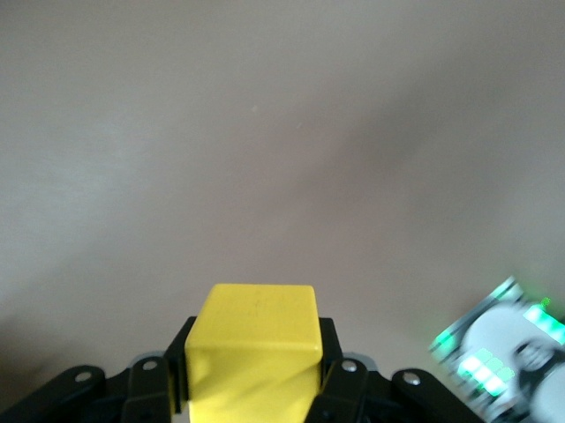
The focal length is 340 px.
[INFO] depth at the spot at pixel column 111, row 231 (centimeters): 48.5
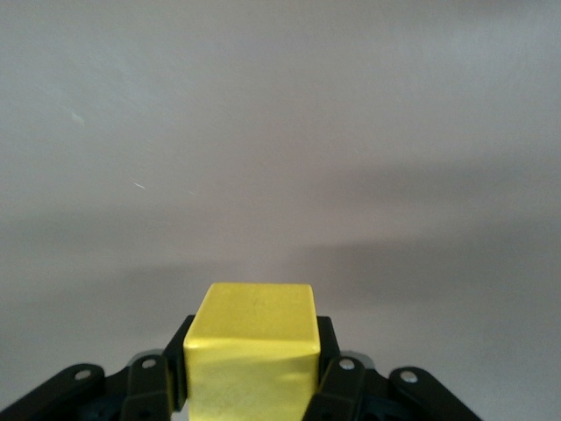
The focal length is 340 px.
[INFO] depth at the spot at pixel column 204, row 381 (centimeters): 13.0
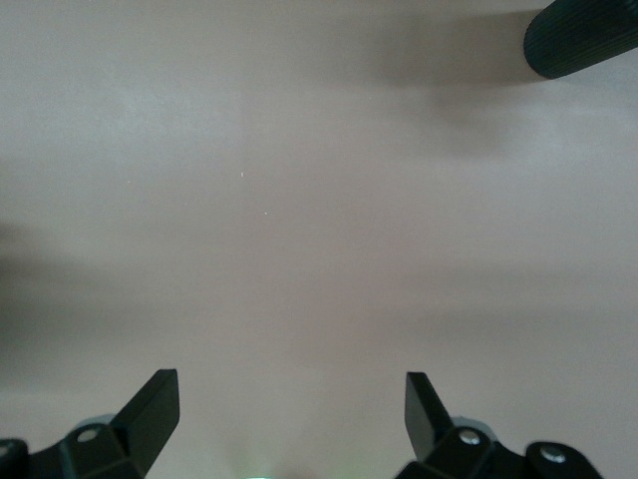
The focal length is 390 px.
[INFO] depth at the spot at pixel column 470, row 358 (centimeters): 63.0
